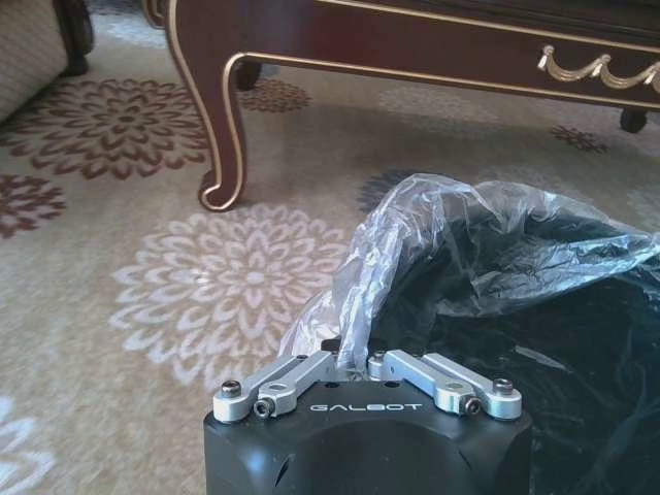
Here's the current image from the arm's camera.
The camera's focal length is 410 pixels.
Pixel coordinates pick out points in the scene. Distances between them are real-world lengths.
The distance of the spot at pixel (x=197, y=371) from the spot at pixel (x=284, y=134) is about 0.771 metres.
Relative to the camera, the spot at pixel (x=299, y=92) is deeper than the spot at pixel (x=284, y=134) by 0.265 metres.
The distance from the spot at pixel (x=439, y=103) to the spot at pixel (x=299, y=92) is 0.537 metres.
